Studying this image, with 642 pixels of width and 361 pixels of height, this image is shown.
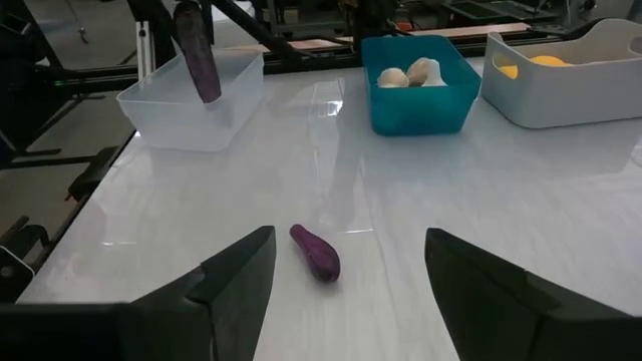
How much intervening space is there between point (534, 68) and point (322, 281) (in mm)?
324

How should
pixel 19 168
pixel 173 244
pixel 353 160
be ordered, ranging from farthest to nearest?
1. pixel 19 168
2. pixel 353 160
3. pixel 173 244

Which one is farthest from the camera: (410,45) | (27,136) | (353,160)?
(27,136)

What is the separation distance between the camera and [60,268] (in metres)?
0.275

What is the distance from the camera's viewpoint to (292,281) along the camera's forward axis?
0.837 ft

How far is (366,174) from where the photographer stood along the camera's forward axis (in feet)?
1.151

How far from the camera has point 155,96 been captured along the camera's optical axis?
44.4 centimetres

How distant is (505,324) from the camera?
0.219 ft

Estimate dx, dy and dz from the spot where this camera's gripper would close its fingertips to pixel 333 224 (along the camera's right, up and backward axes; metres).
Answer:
(0.000, -0.020, -0.189)

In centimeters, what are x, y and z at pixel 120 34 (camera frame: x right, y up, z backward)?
(-208.9, 153.5, -334.4)

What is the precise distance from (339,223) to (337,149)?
11.8cm

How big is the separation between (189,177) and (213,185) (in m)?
0.034

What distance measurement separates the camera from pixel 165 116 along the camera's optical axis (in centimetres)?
37.4

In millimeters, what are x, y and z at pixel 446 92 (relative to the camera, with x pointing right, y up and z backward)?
(138, 98, -356)

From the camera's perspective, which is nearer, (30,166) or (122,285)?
(122,285)

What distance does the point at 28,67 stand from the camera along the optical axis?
1.741 feet

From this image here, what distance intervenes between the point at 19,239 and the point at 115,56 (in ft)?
10.681

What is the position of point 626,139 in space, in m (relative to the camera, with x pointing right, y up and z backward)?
(0.349, 0.048, -0.369)

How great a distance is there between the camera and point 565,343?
53mm

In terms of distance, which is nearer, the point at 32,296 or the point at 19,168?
the point at 32,296

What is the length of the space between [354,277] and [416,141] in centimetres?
20.5

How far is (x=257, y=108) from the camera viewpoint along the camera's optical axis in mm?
487

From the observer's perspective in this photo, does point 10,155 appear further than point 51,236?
Yes

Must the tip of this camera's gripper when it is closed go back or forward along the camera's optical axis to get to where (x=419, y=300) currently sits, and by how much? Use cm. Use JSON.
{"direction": "forward", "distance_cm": 12.7}

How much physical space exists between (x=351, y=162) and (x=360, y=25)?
302 mm

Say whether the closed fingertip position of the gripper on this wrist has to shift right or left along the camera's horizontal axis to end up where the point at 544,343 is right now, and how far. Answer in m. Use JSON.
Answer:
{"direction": "right", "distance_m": 0.029}

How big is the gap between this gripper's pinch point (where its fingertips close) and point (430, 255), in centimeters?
2.5
